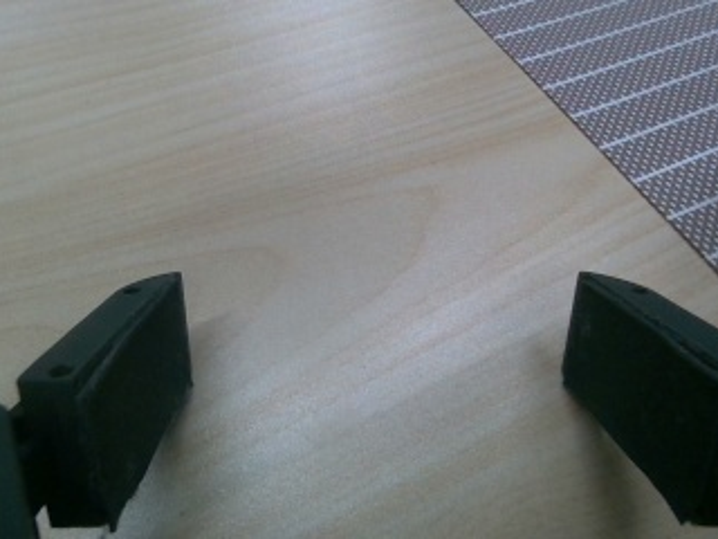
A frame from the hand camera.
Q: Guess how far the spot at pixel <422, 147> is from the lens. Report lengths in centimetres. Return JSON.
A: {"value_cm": 13.4}
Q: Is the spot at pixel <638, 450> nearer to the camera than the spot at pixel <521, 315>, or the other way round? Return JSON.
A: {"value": "spot at pixel <638, 450>"}
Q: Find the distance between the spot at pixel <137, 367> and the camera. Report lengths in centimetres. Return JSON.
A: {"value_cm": 7.0}
